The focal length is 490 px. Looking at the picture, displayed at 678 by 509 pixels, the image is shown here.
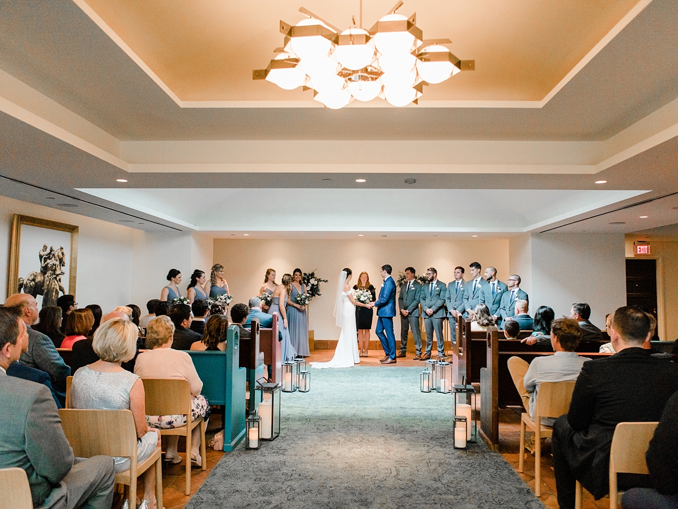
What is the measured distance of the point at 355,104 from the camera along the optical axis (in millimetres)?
4006

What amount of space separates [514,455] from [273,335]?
3.54 m

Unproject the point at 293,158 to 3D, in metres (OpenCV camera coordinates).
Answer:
(-0.45, -0.95, 4.88)

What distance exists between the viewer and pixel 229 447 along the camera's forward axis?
4.46 meters

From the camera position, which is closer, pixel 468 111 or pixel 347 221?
pixel 468 111

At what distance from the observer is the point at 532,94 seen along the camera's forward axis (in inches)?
160

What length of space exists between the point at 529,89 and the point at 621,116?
0.83 meters

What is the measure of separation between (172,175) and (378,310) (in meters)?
5.88

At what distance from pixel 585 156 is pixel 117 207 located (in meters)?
6.18

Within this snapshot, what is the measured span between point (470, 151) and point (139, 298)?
8.02m

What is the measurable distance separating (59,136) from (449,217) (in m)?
7.39

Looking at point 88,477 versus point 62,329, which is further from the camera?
point 62,329

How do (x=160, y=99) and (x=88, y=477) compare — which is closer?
(x=88, y=477)

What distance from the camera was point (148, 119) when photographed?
14.2ft

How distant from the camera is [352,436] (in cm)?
488

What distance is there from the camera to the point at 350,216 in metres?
9.93

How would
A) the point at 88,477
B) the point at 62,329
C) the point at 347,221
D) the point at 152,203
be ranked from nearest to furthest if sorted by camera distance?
the point at 88,477 < the point at 62,329 < the point at 152,203 < the point at 347,221

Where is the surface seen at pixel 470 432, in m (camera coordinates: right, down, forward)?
(1.31, 1.77, 4.88)

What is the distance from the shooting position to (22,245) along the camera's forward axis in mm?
7211

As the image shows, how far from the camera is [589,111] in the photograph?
13.0 feet

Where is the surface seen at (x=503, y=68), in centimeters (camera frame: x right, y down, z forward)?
(124, -140, 370)

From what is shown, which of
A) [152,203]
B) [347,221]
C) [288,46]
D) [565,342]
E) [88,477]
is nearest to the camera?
[88,477]

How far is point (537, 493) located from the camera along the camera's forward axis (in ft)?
11.5
